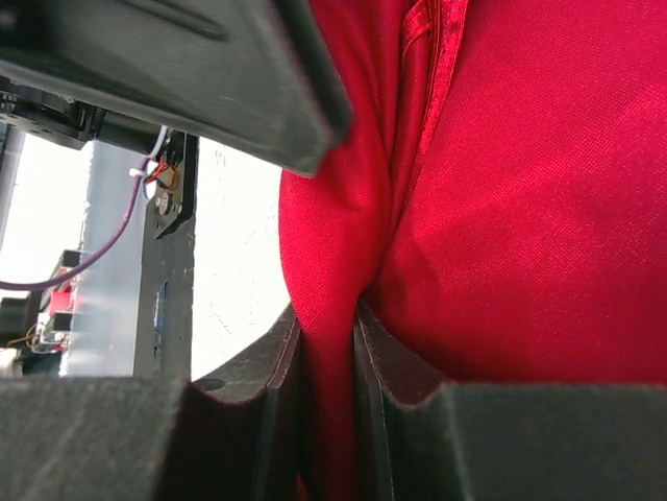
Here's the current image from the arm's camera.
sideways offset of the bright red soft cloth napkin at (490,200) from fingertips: right 1.8 in
